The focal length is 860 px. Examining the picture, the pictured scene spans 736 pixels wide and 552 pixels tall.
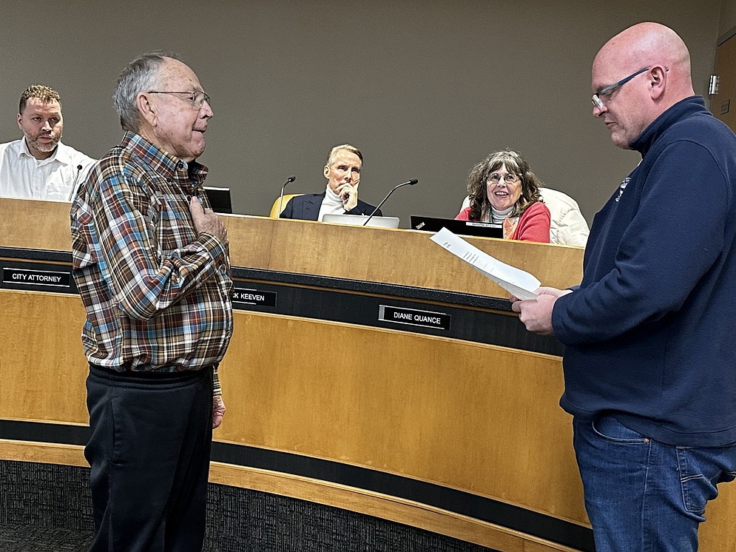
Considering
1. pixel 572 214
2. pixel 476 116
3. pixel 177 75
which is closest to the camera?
pixel 177 75

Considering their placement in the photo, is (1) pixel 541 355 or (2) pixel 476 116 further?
(2) pixel 476 116

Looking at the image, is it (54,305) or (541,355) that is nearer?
(541,355)

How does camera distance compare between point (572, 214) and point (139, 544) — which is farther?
point (572, 214)

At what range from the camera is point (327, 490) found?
271 cm

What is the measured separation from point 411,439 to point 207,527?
2.65 ft

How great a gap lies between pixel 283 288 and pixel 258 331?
0.55 ft

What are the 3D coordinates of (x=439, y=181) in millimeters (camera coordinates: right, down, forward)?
(536, -713, 6501)

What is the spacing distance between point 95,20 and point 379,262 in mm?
4896

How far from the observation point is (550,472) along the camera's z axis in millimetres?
2389

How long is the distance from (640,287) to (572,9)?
531 cm

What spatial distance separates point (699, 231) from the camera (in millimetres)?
1420

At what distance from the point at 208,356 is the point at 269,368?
876mm

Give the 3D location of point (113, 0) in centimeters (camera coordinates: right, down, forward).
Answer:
(-194, -211, 655)

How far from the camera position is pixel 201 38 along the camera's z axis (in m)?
6.56

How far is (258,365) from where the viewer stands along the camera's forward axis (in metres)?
2.76

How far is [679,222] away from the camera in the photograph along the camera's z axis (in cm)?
142

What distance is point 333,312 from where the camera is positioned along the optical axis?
8.75 feet

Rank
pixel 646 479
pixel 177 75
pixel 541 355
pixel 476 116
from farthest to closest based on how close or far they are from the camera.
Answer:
pixel 476 116, pixel 541 355, pixel 177 75, pixel 646 479

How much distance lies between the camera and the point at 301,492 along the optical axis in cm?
275

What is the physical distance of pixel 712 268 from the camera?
4.89ft

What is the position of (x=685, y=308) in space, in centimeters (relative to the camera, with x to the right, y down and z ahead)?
(55, 6, 150)

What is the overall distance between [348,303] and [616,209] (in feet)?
3.96
